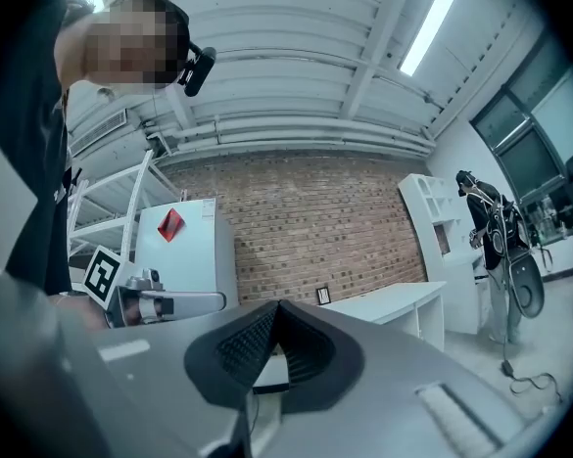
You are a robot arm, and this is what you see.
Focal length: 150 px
How far is the spot at pixel (x=246, y=313) from the desk near (x=394, y=300), in feet? A rough figure will do. Leave out the unit.
4
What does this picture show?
It shows a gripper's view of a workspace with a brick wall, white furniture and two people.
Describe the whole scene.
A wide fisheye view shows a room with a brick wall, white furniture and exposed pipes along a pale ceiling. A person with a blurred face leans in at the left, and another person wearing equipment on their back stands at the right. Dark gripper fingers are at the bottom, in front of a grey surface.
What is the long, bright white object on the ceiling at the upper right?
It is a strip light.
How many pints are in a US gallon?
There are 8 pints in a US gallon.
